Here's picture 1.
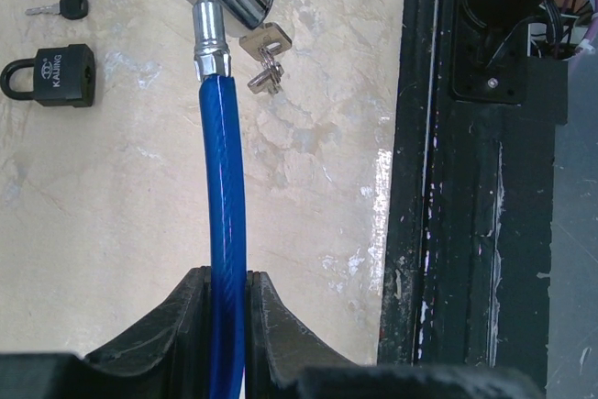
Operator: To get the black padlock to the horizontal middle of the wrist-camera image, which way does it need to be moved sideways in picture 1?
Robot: Right
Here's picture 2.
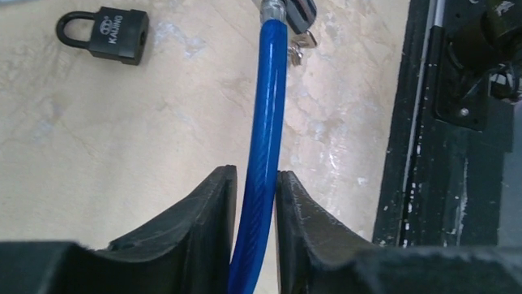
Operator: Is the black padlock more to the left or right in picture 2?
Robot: Left
